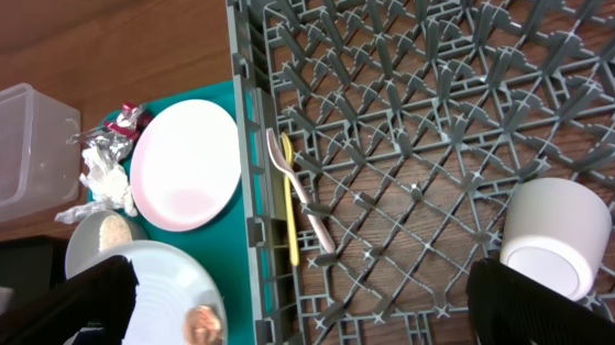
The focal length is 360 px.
Going 60 centimetres along the direction the fingers point: short of the pale pink plate at (185, 167) still?
=> no
I need to know which of the yellow spoon at (287, 146) and the small white cup at (559, 218) is closer to the gripper fingertips.
=> small white cup
Is the pale pink plate at (185, 167) leftwards compared to the claw?
=> yes
